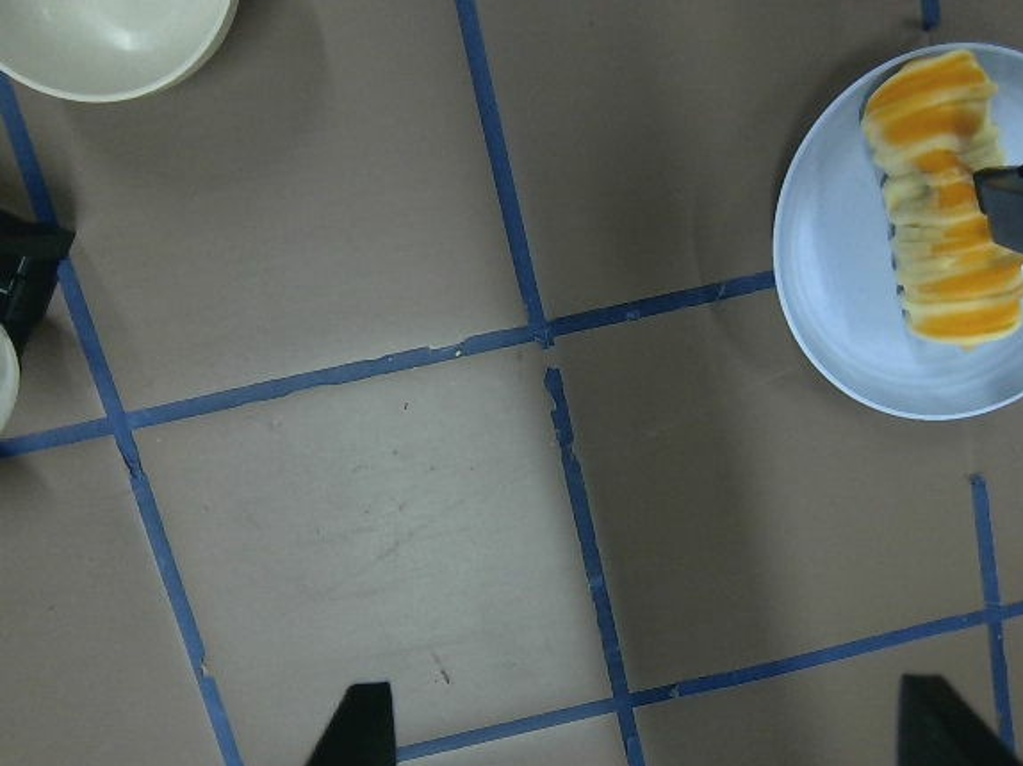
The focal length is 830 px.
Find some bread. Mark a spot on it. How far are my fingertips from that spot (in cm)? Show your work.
Where the fingertips would meet: at (639, 698), depth: about 16.0 cm
Bread: at (945, 205), depth: about 42.3 cm
Forward = object depth - fingertip depth = 42.3 - 16.0 = 26.3 cm
Right of the fingertips: about 17.7 cm
Down from the fingertips: about -15.8 cm
Straight-line distance = sqrt(forward^2 + right^2 + down^2) = sqrt(26.3^2 + 17.7^2 + (-15.8)^2) = 35.4 cm
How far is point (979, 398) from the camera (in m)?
0.474
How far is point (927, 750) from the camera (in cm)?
13.4
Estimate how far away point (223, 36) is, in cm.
39.3
